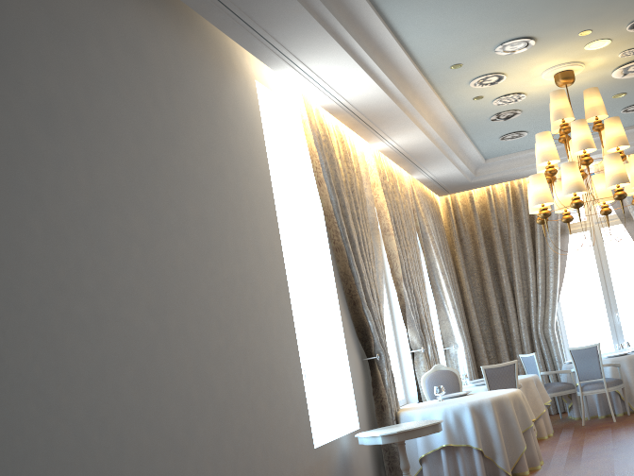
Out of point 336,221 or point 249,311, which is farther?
point 336,221

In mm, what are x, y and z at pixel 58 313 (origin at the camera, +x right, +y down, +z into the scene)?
(-1265, 370, 4229)

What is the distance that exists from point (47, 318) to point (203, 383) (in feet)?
5.10

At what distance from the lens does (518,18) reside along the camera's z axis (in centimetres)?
779

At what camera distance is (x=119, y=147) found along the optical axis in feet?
16.8

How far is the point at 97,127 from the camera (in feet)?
16.2

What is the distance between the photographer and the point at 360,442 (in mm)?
7730

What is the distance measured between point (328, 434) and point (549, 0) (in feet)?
15.2

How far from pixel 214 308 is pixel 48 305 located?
181 cm

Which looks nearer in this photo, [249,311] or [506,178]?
[249,311]

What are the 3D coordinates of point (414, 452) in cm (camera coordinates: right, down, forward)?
(101, 223, 862)

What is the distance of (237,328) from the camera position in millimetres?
6149

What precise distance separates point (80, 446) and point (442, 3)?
191 inches

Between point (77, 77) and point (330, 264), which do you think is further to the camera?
point (330, 264)

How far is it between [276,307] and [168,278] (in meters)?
1.76

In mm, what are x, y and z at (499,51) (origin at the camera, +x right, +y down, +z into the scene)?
(1886, -1926, 8546)

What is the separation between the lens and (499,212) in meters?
14.6

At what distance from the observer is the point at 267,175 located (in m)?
7.41

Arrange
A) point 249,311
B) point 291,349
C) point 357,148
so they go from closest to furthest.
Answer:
point 249,311 < point 291,349 < point 357,148

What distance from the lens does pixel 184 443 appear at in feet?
16.7

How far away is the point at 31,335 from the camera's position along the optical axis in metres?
4.00

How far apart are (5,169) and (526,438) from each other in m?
6.35

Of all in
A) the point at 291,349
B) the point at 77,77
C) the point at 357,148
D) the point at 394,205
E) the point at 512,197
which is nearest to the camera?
the point at 77,77
